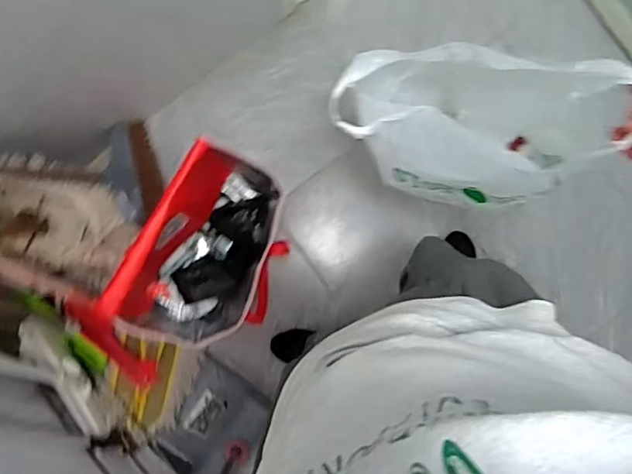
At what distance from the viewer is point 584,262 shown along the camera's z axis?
4.771ft

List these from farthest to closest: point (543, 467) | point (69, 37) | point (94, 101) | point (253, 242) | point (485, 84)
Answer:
1. point (253, 242)
2. point (94, 101)
3. point (69, 37)
4. point (485, 84)
5. point (543, 467)

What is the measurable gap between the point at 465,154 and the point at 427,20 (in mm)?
805

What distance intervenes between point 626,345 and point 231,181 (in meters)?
1.257

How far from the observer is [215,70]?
1457 millimetres

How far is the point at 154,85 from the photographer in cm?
136.5

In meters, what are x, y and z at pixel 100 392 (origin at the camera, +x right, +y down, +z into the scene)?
(-0.555, 0.400, 1.387)

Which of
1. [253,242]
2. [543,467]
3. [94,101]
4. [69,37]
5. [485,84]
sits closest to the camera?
[543,467]

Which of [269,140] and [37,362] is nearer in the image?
[37,362]

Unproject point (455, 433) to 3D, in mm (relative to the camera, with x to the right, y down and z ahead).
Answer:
(70, 98, 270)

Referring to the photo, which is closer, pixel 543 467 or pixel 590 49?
pixel 543 467

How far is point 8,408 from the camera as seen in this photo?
1135mm

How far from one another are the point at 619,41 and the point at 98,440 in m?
1.686

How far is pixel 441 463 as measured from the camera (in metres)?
0.266

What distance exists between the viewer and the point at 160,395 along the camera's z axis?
140.4cm

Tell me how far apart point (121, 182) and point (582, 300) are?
1251 millimetres

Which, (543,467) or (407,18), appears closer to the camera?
(543,467)

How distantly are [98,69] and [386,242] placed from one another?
825 millimetres

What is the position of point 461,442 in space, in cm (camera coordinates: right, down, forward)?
(7.2, 10.1, 26.4)

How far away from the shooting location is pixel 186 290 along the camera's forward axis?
1328mm

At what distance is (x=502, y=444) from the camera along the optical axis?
255 mm

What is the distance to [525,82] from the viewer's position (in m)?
0.922

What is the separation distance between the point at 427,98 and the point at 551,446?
856mm
